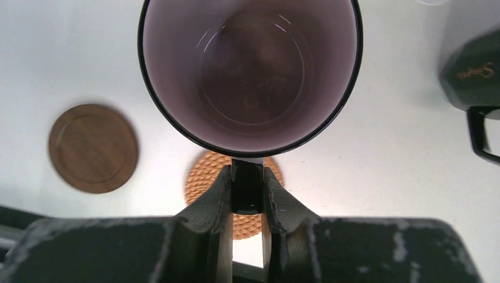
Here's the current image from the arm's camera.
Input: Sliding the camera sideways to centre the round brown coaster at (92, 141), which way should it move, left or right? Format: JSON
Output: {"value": "left"}
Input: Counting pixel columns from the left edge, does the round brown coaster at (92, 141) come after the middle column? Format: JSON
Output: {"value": "no"}
